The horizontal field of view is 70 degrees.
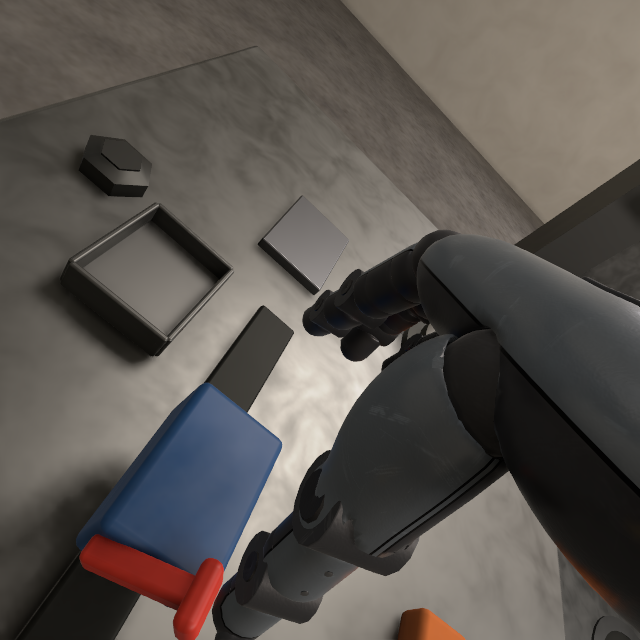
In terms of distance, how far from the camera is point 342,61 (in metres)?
3.58

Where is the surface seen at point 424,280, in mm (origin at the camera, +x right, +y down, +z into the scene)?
(27, -10, 117)

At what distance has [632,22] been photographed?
12.902 feet

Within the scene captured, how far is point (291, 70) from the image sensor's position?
286.4 cm

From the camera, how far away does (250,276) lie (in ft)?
1.44

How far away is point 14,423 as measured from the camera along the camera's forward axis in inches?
10.12

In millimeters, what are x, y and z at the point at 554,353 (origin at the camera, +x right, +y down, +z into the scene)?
(36, 5, 70)

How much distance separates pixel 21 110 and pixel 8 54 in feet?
0.83

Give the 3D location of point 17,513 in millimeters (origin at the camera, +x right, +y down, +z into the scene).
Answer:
(-157, 100, 238)

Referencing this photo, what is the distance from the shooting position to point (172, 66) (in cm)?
205.1

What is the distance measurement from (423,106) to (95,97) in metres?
4.56

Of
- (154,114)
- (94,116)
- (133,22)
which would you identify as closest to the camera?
(94,116)

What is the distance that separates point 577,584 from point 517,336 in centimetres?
224.8

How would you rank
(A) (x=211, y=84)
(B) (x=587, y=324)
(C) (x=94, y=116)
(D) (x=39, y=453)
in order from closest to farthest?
(B) (x=587, y=324), (D) (x=39, y=453), (C) (x=94, y=116), (A) (x=211, y=84)

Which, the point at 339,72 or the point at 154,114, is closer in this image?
the point at 154,114

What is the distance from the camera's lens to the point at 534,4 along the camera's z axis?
159.94 inches

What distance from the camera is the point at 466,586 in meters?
0.41

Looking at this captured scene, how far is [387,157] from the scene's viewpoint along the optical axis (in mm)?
3139

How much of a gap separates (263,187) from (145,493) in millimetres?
400

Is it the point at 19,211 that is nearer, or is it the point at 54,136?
the point at 19,211

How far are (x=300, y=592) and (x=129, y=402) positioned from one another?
0.743ft

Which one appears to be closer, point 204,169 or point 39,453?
point 39,453

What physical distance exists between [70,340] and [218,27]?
279.2 cm
